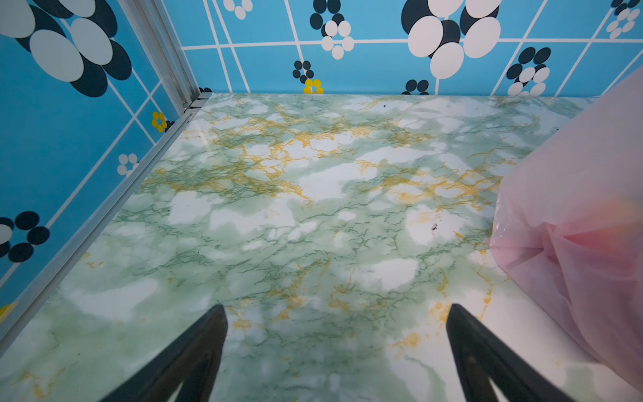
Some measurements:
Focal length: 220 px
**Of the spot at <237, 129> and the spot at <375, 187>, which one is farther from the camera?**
spot at <237, 129>

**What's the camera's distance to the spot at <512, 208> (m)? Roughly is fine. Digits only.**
0.19

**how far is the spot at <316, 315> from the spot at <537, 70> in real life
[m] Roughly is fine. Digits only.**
0.52

